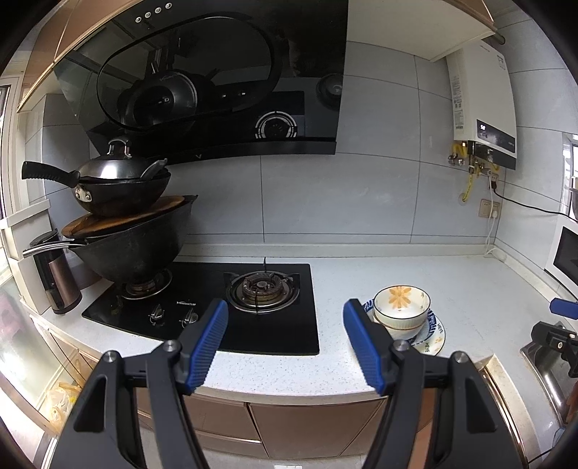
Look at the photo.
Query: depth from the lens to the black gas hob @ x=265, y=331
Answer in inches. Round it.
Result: ~19in
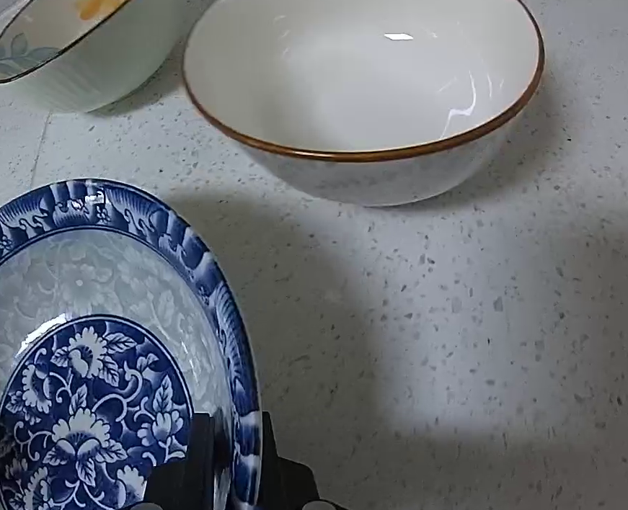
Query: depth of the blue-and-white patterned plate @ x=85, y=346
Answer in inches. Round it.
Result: ~6in
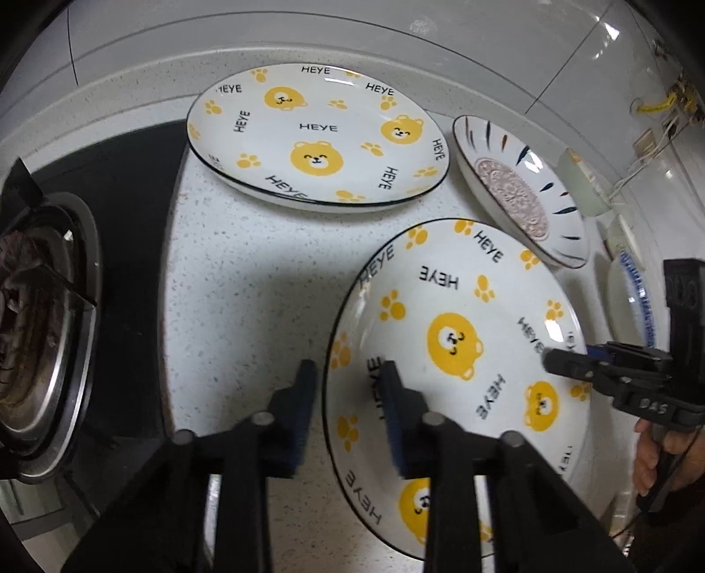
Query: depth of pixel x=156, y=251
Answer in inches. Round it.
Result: ~5in
